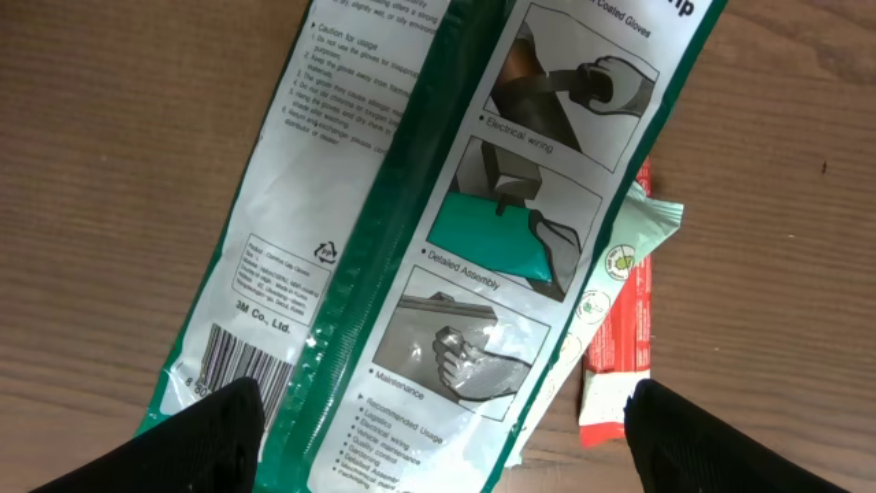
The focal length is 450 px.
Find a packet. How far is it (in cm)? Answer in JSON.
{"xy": [348, 301], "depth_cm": 15.6}
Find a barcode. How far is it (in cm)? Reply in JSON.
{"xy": [236, 360], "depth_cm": 16.5}
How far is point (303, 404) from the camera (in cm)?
16.2
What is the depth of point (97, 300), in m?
0.18
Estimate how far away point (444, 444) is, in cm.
15.6
